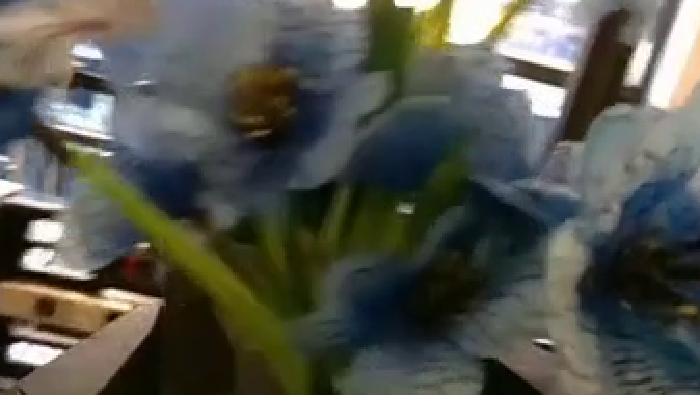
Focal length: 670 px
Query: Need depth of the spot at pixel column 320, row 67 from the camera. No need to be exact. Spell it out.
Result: eight centimetres
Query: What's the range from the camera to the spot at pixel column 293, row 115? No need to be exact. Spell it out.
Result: eight centimetres
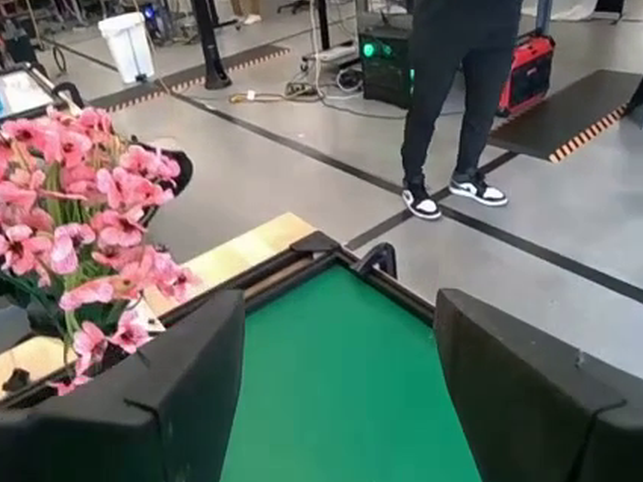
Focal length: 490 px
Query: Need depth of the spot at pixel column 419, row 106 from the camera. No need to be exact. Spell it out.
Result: two hundred seven centimetres
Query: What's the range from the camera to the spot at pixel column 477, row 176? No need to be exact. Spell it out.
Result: two hundred forty-three centimetres
